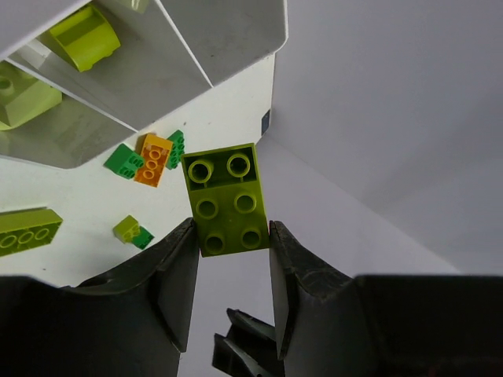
**Question:** Not the length, the width: how wide is the lime brick at (222,177), in centimetres?
**Answer:** around 3.2 cm

**Question:** Is the lime-yellow lego at (27,97) nearer the camera than the lime brick at (222,177), or is it the reverse?
**Answer:** the lime brick

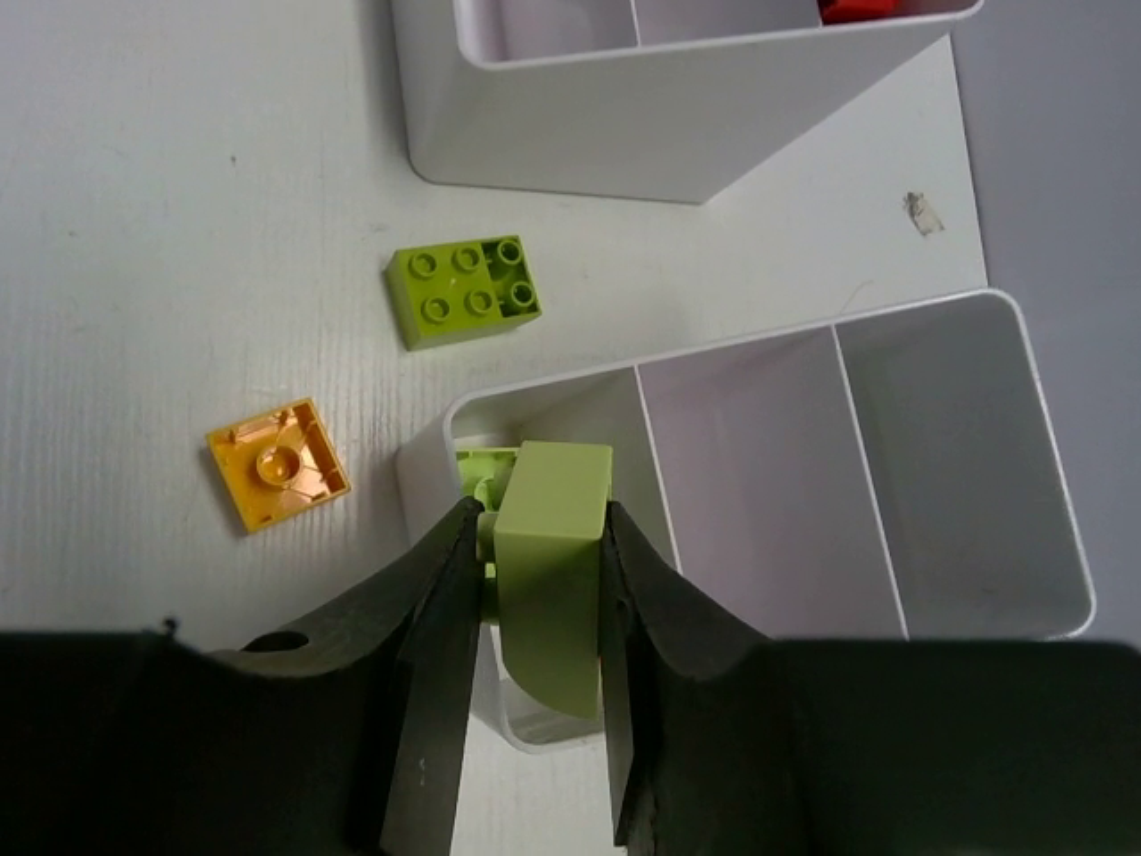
**Question:** Not the length, the width: how wide is the lime-yellow studded plastic brick at (457,293), in centimetres?
**Answer:** around 3.4 cm

